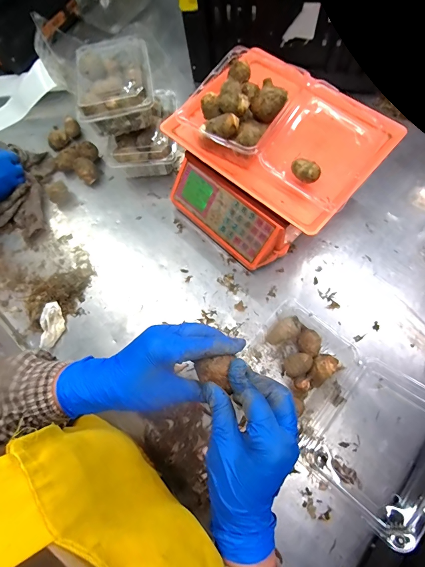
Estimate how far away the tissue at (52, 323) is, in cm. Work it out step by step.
Edge pixels: (49, 302), (49, 351)
Physical span ≈ 8.2 cm
Span in the image = 351 − 302 = 49 px
Focal length ≈ 290 px
Distance from the camera = focal length × physical span ÷ span in the image = 290 × 8.2 ÷ 49 = 48.5 cm
